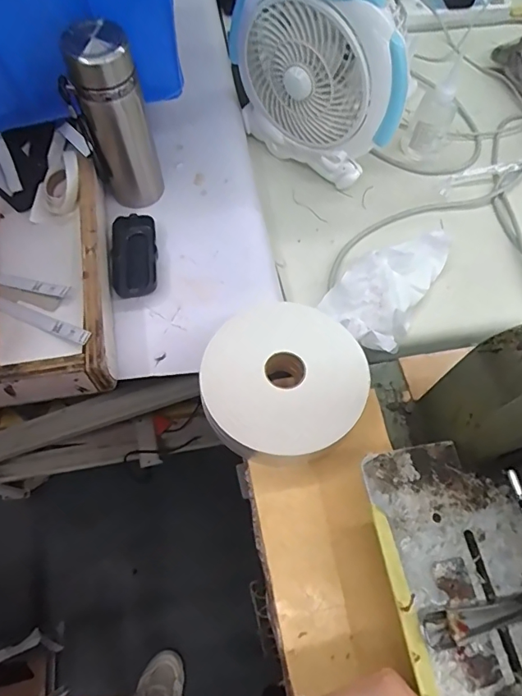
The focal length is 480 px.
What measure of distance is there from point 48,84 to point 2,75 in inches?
3.08

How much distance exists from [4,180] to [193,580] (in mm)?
990

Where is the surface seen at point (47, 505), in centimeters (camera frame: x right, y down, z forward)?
(-54.3, 40.1, 120.7)

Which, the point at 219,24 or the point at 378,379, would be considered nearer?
the point at 378,379

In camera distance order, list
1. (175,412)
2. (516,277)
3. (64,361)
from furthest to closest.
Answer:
(175,412) → (516,277) → (64,361)

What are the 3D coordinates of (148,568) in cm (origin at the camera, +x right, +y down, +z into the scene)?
(-28.3, 55.2, 119.2)

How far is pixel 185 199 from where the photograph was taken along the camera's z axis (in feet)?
2.055

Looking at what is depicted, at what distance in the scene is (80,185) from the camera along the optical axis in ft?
1.767

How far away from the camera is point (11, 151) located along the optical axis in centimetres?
58.1

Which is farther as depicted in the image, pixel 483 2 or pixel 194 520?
pixel 194 520

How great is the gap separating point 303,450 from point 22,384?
0.271 m

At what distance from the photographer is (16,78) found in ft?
1.723

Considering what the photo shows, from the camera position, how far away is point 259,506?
1.504 ft

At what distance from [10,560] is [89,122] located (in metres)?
1.100

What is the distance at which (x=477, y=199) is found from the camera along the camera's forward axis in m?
0.730

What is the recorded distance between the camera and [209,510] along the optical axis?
48.84 inches

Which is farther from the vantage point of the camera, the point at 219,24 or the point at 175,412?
the point at 175,412

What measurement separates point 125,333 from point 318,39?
0.408 meters

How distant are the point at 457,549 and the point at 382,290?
32.8cm

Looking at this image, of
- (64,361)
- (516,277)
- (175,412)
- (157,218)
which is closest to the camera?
(64,361)

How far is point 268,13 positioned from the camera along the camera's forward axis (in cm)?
57.9

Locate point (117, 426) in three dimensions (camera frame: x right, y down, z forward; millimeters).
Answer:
(-308, 169, 1023)

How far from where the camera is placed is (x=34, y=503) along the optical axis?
1.197 meters
